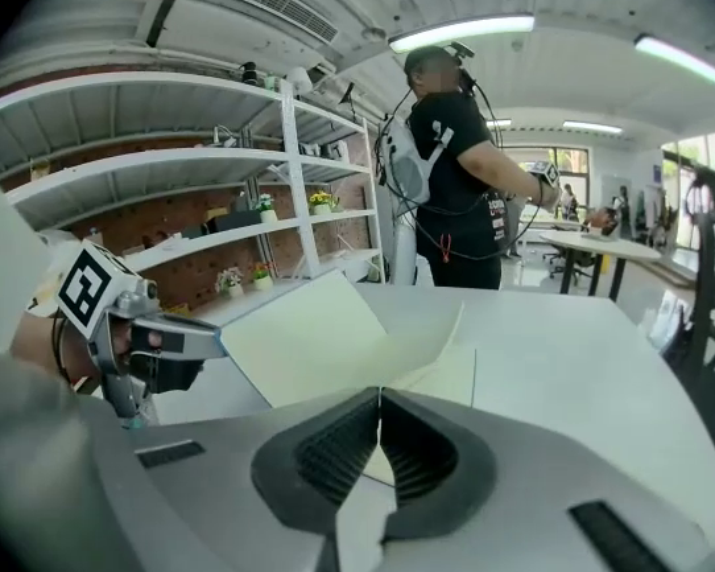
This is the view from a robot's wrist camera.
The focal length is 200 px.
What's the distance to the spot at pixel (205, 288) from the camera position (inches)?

53.3

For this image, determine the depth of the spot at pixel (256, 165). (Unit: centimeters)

113.1

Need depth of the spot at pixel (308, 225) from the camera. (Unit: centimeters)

131.6

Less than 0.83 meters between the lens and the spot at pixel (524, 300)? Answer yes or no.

yes

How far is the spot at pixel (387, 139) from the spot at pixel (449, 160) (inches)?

10.2

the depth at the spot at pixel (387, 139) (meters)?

0.681

